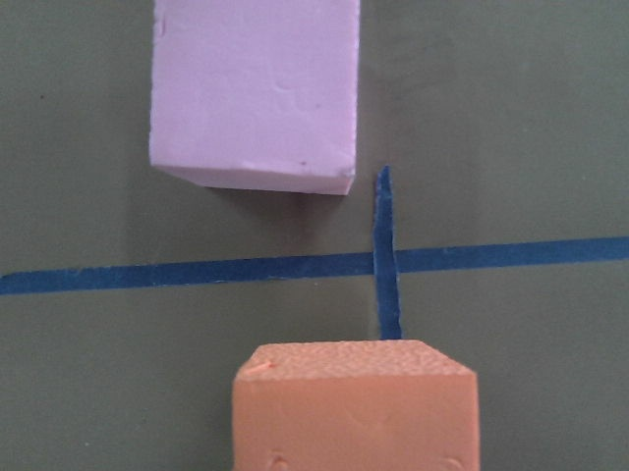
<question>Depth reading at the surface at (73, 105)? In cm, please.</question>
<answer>19.9 cm, roughly.</answer>
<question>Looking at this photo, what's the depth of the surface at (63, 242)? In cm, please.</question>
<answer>19.8 cm from the camera.</answer>
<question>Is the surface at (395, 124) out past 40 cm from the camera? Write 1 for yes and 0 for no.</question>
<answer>0</answer>
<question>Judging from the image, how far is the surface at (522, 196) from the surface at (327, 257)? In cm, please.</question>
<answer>Looks like 8.6 cm.</answer>
